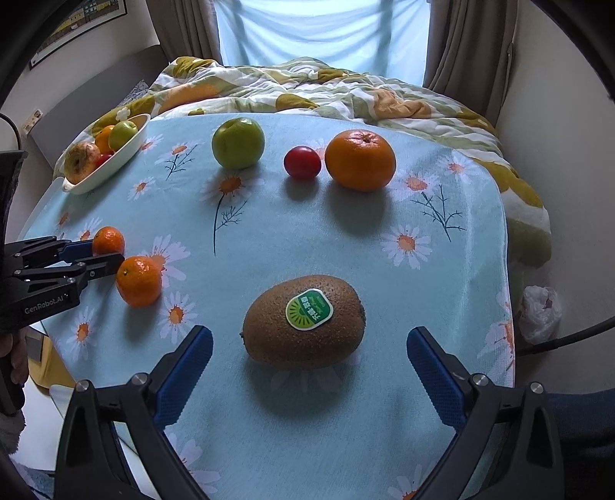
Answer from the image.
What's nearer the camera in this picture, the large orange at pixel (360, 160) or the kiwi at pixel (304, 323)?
the kiwi
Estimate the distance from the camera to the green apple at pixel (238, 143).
around 18.3 centimetres
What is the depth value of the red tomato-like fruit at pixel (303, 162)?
around 18.6 centimetres
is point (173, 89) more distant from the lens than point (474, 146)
yes
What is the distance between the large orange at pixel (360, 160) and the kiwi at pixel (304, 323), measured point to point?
around 12.5 centimetres
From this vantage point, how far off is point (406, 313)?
around 14.0 centimetres
